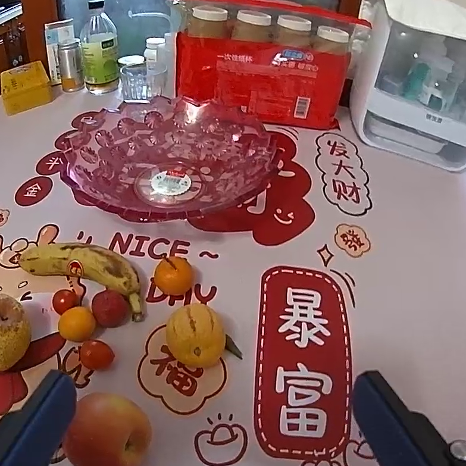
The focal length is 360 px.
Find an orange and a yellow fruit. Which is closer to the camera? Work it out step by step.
Orange: pixel (174, 274), depth ≈ 34.1 cm
Yellow fruit: pixel (194, 330), depth ≈ 28.5 cm
Depths: 28.5 < 34.1
Answer: yellow fruit
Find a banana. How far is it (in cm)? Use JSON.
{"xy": [81, 260], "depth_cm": 34.5}
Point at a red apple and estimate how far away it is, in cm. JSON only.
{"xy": [108, 435], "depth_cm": 22.3}
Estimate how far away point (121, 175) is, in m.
0.468
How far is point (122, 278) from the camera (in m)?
0.342
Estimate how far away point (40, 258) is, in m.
0.346
